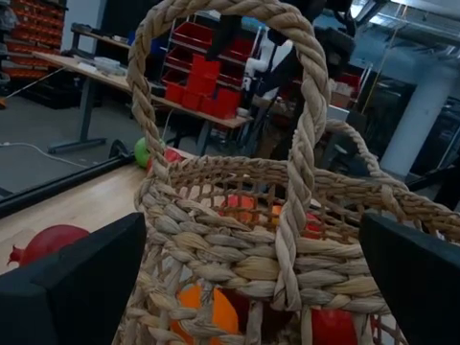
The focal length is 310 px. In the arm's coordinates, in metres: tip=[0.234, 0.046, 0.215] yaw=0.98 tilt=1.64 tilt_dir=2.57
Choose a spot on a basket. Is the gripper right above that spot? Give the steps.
Basket: pixel (256, 254)
Where the gripper would land: below the picture
Error right in the picture ~ 0.010 m
Error up in the picture ~ 0.023 m
Picture right, in the arm's axes = (cos(yaw), sin(yaw)) = (cos(0.98), sin(0.98)) = (0.557, 0.830)
Picture up, in the arm's axes = (-sin(yaw), cos(yaw)) = (-0.830, 0.557)
Move = error right * picture right + error up * picture up = 0.010 * (0.557, 0.830) + 0.023 * (-0.830, 0.557) = (-0.014, 0.021) m
Target = tip + move = (0.234, 0.046) + (-0.014, 0.021) = (0.220, 0.067) m
Distance to move = sqrt((-0.014)**2 + 0.021**2) = 0.025 m
Lined up (within 0.02 m)? 0.025 >= 0.02, so no
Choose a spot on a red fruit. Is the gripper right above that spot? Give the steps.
Red fruit: pixel (57, 236)
Where the gripper would land: below the picture
Error right in the picture ~ -0.151 m
Error up in the picture ~ 0.197 m
Picture right, in the arm's axes = (cos(yaw), sin(yaw)) = (cos(0.98), sin(0.98)) = (0.557, 0.830)
Picture up, in the arm's axes = (-sin(yaw), cos(yaw)) = (-0.830, 0.557)
Move = error right * picture right + error up * picture up = -0.151 * (0.557, 0.830) + 0.197 * (-0.830, 0.557) = (-0.248, -0.016) m
Target = tip + move = (0.234, 0.046) + (-0.248, -0.016) = (-0.014, 0.030) m
Distance to move = sqrt((-0.248)**2 + (-0.016)**2) = 0.249 m
Lined up (within 0.02 m)? 0.249 >= 0.02, so no
